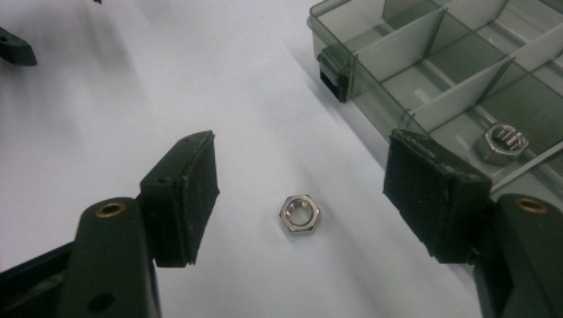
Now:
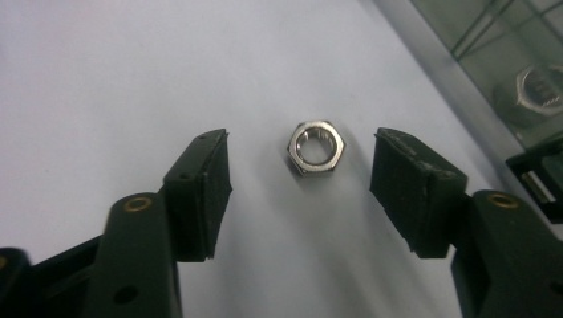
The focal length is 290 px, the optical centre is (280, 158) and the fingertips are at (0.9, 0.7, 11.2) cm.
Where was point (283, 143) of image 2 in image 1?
[277, 212]
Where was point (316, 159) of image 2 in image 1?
[300, 222]
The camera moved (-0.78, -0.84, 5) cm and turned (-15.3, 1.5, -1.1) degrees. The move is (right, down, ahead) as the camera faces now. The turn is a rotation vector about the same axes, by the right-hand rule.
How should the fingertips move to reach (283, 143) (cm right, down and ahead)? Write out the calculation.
Match in image 1: (277, 212)
Lens distortion: small
With the camera's turn undone = (277, 212) rotated by (15.3, -1.5, 1.1) degrees = (269, 134)
Disparity in x = 269 − 283 = -14 px
Pixels from centre = 269 − 280 = -11 px
Depth = (focal length × move right − pixels from centre × move ahead) ÷ disparity = (290 × (-0.78) − (-11) × 5) ÷ (-14) = (-226.2 − (-55)) ÷ (-14) = -171.2 ÷ (-14) = 12.2 cm
Right of the camera = (x − centre x) × depth ÷ focal length = (283 − 280) × 12.2 ÷ 290 = 0.1 cm
Down from the camera = (y − centre y) × depth ÷ focal length = (143 − 158) × 12.2 ÷ 290 = -0.6 cm
From the fingertips = (right, down, depth) − fingertips = (0.1, -0.6, 12.2) − (0.9, 0.7, 11.2) = (-0.8, -1.3, 1.0) cm
Between the fingers? maybe
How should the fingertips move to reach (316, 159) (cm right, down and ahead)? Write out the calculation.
Match in image 1: (300, 222)
Lens distortion: small
With the camera's turn undone = (300, 222) rotated by (15.3, -1.5, 1.1) degrees = (292, 144)
Disparity in x = 292 − 316 = -24 px
Pixels from centre = 292 − 280 = 12 px
Depth = (focal length × move right − pixels from centre × move ahead) ÷ disparity = (290 × (-0.78) − 12 × 5) ÷ (-24) = (-226.2 − 60) ÷ (-24) = -286.2 ÷ (-24) = 11.9 cm
Right of the camera = (x − centre x) × depth ÷ focal length = (316 − 280) × 11.9 ÷ 290 = 1.5 cm
Down from the camera = (y − centre y) × depth ÷ focal length = (159 − 158) × 11.9 ÷ 290 = 0.0 cm
From the fingertips = (right, down, depth) − fingertips = (1.5, 0.0, 11.9) − (0.9, 0.7, 11.2) = (0.6, -0.7, 0.7) cm
Between the fingers? maybe
